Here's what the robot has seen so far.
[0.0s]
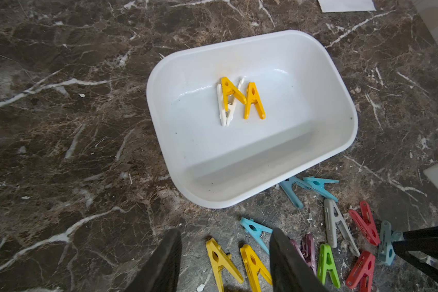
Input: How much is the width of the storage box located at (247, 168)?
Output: 16.2 cm.
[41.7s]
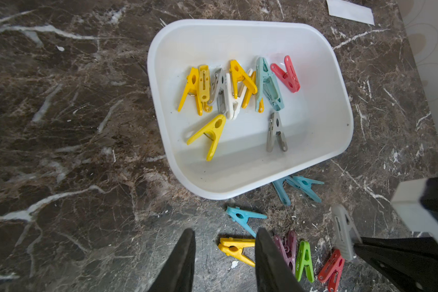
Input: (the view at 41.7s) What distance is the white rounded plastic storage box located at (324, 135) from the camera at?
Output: 25.8 cm.
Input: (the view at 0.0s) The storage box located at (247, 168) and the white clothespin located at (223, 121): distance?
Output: 6.9 cm.
